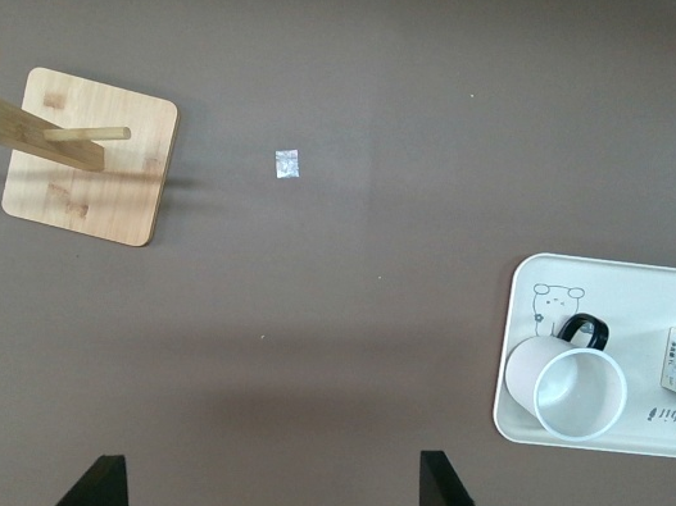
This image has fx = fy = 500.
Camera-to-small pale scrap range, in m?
0.546
